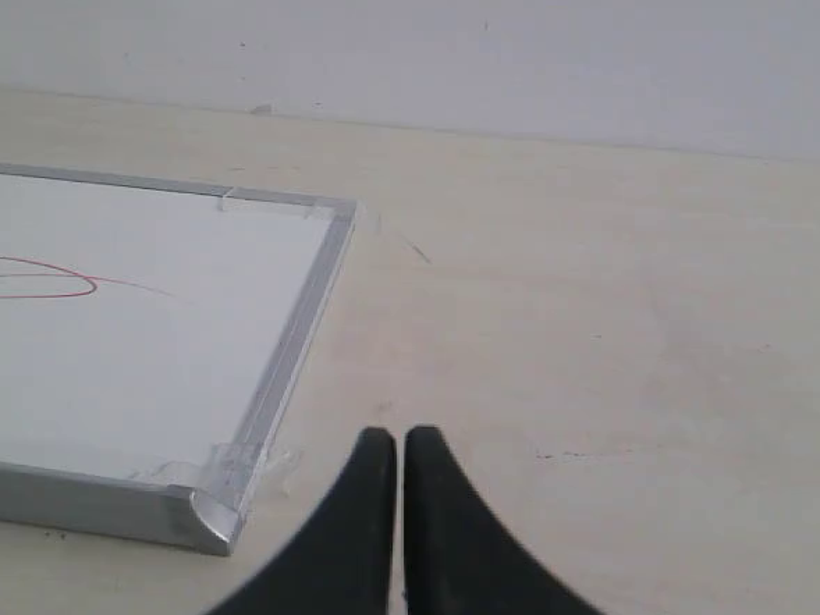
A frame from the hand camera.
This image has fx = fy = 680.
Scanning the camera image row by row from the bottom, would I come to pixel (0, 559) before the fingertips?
Yes.
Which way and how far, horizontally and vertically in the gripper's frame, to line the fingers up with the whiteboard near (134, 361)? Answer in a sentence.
The gripper should go 151 mm left and 99 mm down.
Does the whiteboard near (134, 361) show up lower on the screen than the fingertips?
No.
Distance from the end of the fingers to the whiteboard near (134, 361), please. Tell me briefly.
306 mm.
